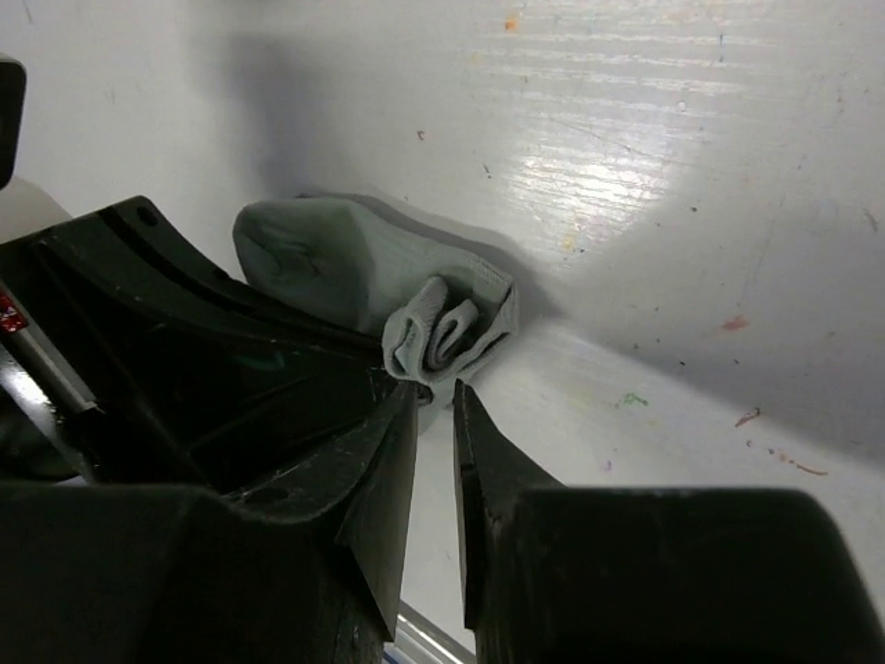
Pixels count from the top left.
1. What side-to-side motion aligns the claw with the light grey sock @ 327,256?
Left 4.3 cm
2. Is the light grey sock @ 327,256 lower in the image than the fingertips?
No
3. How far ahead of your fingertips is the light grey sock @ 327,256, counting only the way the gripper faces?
7.1 cm
